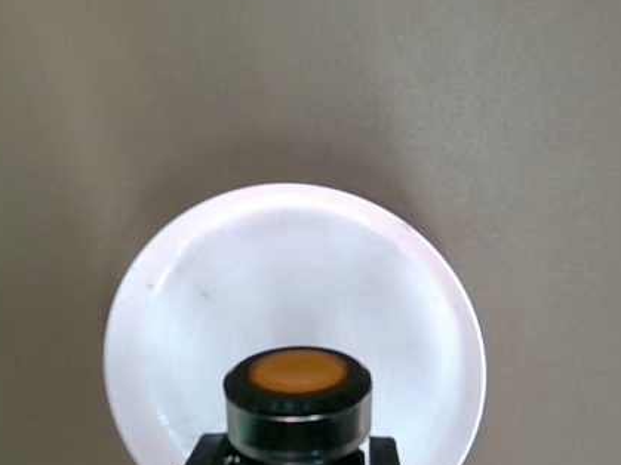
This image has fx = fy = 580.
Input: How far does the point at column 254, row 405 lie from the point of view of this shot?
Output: 12 cm
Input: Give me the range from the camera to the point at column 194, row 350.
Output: 28 cm
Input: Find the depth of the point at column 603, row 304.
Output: 26 cm
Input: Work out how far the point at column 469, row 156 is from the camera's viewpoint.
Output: 27 cm
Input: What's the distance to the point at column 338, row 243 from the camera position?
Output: 27 cm
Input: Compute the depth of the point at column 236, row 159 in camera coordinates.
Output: 28 cm
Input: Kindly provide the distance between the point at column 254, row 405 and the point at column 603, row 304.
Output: 21 cm
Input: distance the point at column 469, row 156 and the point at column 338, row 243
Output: 7 cm
